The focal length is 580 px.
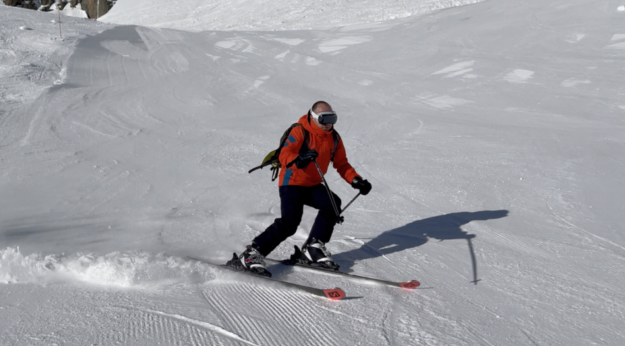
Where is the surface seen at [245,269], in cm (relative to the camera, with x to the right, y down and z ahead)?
(-53, 76, 455)

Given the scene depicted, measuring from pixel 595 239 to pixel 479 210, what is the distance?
1.26 meters

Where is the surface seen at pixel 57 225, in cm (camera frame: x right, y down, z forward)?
(-246, 51, 553)

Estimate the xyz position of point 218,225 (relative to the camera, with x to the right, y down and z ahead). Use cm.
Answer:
(-97, 53, 594)

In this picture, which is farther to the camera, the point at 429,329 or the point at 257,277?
the point at 257,277

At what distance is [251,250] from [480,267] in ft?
6.18

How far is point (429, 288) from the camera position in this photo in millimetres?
4331

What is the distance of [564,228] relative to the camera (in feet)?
18.8

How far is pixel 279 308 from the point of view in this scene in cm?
393

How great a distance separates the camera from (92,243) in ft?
16.7

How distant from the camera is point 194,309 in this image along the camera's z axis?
375cm

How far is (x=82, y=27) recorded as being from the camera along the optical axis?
1998 cm

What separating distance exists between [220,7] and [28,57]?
70.8 feet

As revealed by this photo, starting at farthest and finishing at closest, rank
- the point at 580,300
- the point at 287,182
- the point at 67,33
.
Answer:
the point at 67,33 > the point at 287,182 > the point at 580,300

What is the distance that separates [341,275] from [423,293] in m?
0.69

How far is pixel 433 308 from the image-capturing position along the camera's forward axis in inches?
156

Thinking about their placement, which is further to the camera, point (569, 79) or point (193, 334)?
point (569, 79)

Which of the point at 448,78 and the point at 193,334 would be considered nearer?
the point at 193,334

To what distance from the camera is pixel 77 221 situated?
18.8ft

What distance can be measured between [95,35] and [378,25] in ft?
31.8

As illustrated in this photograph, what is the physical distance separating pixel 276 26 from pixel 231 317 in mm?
21798

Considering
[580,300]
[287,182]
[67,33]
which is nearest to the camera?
[580,300]

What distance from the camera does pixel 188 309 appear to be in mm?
3742
